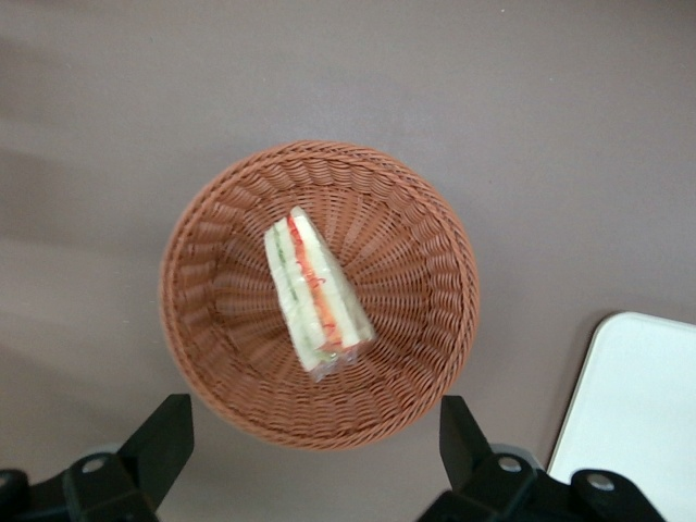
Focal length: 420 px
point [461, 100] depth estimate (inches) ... 16.2
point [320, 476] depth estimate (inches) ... 18.9
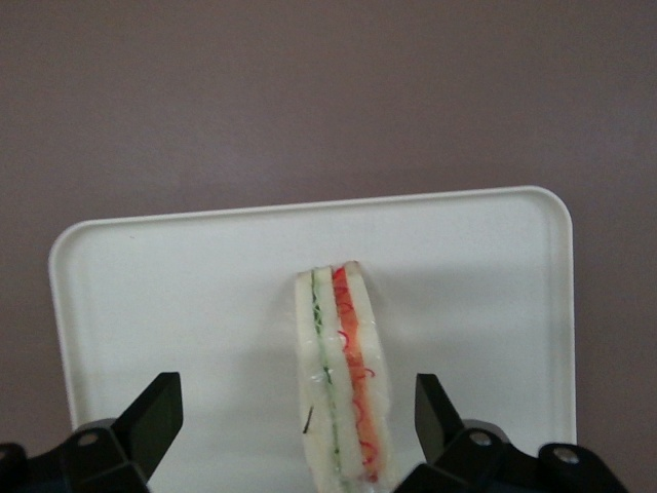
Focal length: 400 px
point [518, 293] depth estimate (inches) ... 12.1
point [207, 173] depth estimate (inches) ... 11.4
